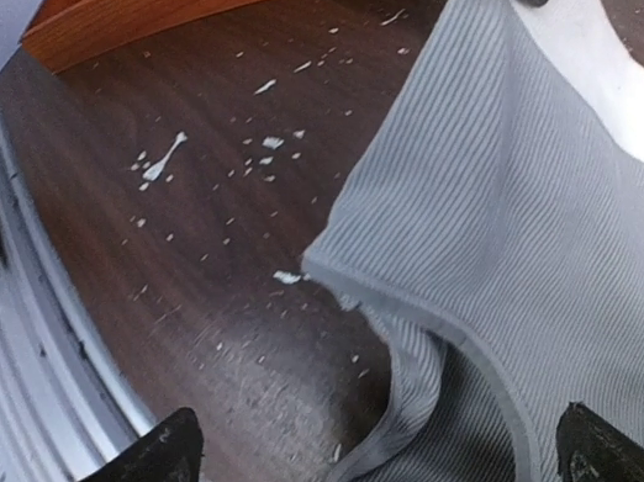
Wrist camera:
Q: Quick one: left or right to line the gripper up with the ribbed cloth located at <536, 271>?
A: Right
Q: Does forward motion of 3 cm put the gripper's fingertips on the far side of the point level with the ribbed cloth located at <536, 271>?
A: No
